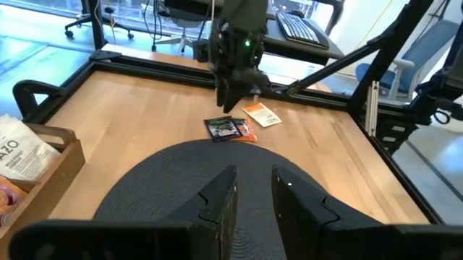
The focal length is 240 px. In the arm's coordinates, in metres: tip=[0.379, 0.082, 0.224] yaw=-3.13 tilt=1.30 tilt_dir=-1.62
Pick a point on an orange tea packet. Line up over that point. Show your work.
Orange tea packet: at (13, 194)
Where the gripper would land: below the picture
Error right in the picture: about -0.223 m
Error up in the picture: about 0.089 m
Picture right, in the arm's axes = (cos(yaw), sin(yaw)) = (cos(-3.13), sin(-3.13)) = (-1.000, -0.012)
Picture up, in the arm's axes = (-sin(yaw), cos(yaw)) = (0.012, -1.000)
Move = error right * picture right + error up * picture up = -0.223 * (-1.000, -0.012) + 0.089 * (0.012, -1.000) = (0.224, -0.086) m
New position = tip + move = (0.379, 0.082) + (0.224, -0.086) = (0.603, -0.004) m
Length of the move = sqrt(0.224^2 + (-0.086)^2) = 0.240 m
Lined up before moving (within 0.02 m)? 0.240 >= 0.02, so no
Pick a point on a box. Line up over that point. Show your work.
Box: at (45, 191)
Where the gripper would land: below the picture
Error right in the picture: about -0.203 m
Error up in the picture: about 0.106 m
Picture right, in the arm's axes = (cos(yaw), sin(yaw)) = (cos(-3.13), sin(-3.13)) = (-1.000, -0.012)
Picture up, in the arm's axes = (-sin(yaw), cos(yaw)) = (0.012, -1.000)
Move = error right * picture right + error up * picture up = -0.203 * (-1.000, -0.012) + 0.106 * (0.012, -1.000) = (0.204, -0.104) m
New position = tip + move = (0.379, 0.082) + (0.204, -0.104) = (0.583, -0.022) m
Length of the move = sqrt(0.204^2 + (-0.104)^2) = 0.229 m
Lined up before moving (within 0.02 m)? 0.229 >= 0.02, so no
